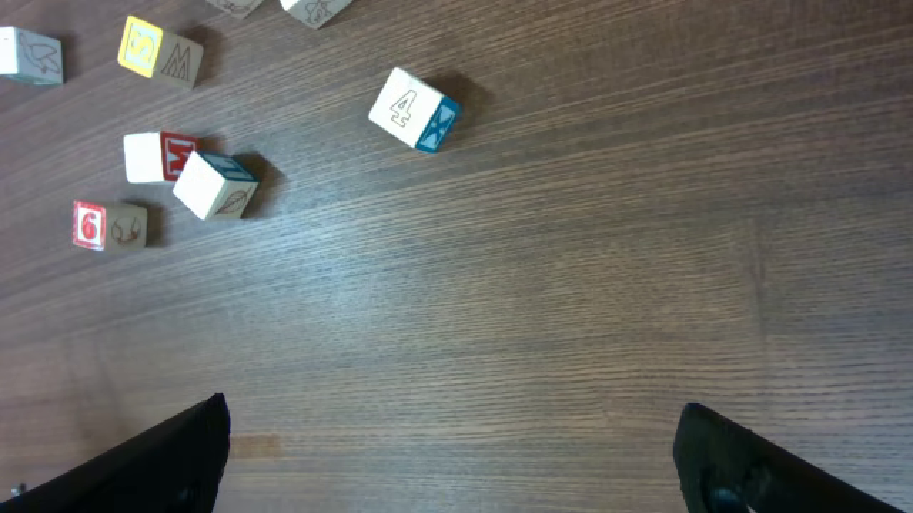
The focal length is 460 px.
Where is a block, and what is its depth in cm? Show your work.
Position in the image: (414, 111)
Edges: (381, 92), (448, 133)
Span in the image = √((448 − 381)² + (133 − 92)²) = 79 px
True span ≈ 4.0 cm
Depth = focal length × true span ÷ span in the image = 460 × 4.0 ÷ 79 = 23.3 cm
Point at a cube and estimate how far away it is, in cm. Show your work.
Position in the image: (30, 50)
Edges: (32, 33), (32, 83)
Span in the image = 83 − 33 = 50 px
True span ≈ 3.3 cm
Depth = focal length × true span ÷ span in the image = 460 × 3.3 ÷ 50 = 30.4 cm
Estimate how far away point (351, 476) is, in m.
0.29
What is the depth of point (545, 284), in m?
0.25
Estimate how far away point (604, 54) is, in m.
0.23
